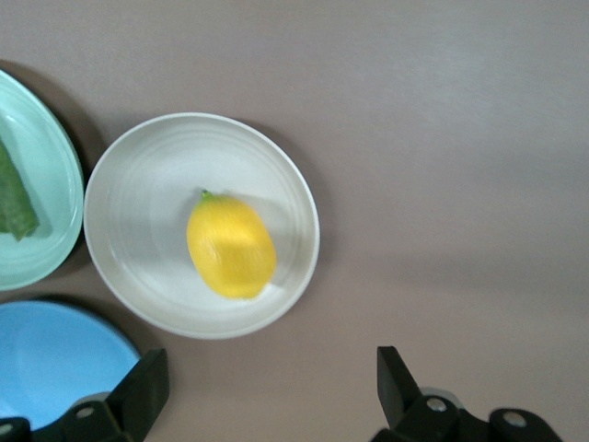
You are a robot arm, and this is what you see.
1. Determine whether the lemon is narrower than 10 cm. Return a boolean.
true
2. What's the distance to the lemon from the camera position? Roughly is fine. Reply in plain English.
25 cm.
